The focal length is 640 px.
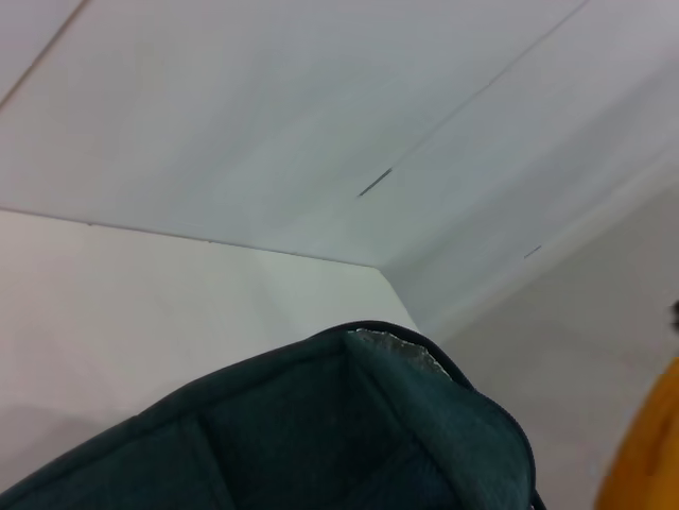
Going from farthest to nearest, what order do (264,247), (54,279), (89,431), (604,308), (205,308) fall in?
(604,308) → (264,247) → (205,308) → (54,279) → (89,431)

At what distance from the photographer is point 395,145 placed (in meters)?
0.606

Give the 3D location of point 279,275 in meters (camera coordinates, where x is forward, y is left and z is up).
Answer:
(0.658, 0.054, -0.018)

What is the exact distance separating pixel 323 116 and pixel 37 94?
0.216m

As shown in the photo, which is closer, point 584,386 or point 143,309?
point 143,309

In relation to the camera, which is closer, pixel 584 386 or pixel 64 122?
pixel 64 122

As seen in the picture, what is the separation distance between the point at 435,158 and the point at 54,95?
416 mm

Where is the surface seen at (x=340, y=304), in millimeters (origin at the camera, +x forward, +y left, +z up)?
(727, -8, -53)

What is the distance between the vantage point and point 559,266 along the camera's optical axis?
5.162 feet

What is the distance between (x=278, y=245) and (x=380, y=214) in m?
0.134

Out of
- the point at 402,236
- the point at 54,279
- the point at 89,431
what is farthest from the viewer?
the point at 402,236

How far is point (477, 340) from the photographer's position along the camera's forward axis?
1.637m

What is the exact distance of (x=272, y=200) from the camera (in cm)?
57.8

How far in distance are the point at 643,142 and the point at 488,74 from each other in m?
0.584

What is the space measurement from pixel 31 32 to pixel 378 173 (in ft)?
1.245

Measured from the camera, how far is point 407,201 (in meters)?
0.743

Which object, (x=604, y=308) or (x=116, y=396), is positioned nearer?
(x=116, y=396)

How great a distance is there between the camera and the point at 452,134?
65.1 cm

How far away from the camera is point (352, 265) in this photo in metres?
0.830

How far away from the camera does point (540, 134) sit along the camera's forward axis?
77.7cm

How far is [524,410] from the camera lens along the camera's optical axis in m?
1.583

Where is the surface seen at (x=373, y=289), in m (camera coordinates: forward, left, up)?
(0.836, -0.053, -0.041)

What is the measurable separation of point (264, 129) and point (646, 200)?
1.263 meters
